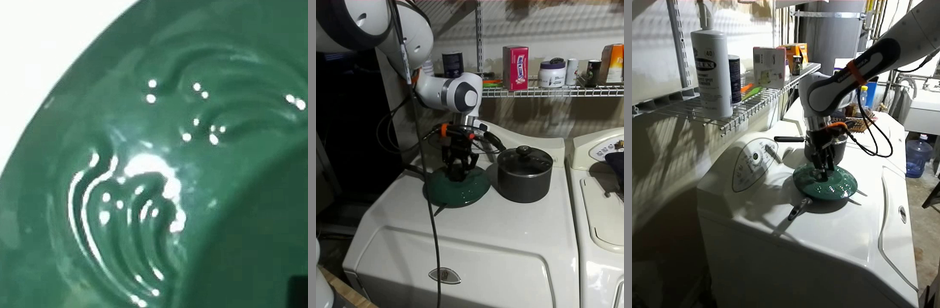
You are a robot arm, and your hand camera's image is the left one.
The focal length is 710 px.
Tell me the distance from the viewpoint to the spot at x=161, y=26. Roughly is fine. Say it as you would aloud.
One hundred ninety-seven millimetres
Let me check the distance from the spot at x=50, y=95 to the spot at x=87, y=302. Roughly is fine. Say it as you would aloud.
Fifty-seven millimetres
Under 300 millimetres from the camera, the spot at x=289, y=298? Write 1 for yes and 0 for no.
1
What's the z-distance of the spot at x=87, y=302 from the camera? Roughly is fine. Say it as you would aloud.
One hundred eighty-six millimetres
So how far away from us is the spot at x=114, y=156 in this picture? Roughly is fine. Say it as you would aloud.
One hundred ninety-one millimetres
